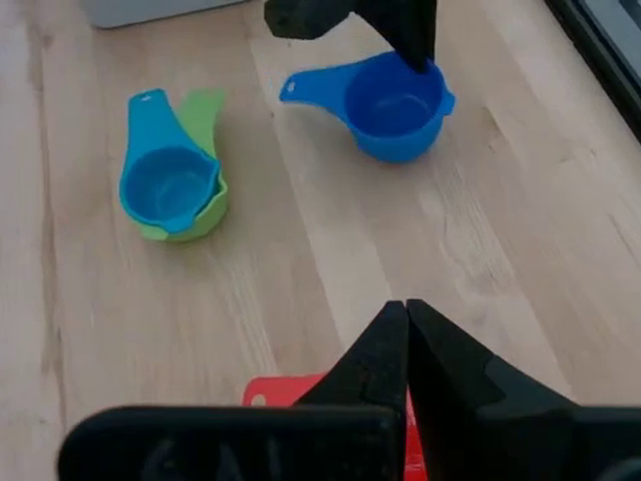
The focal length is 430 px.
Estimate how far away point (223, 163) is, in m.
0.36
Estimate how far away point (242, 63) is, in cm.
39.8
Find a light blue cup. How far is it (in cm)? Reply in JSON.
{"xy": [168, 186], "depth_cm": 32.5}
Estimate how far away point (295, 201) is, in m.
0.34
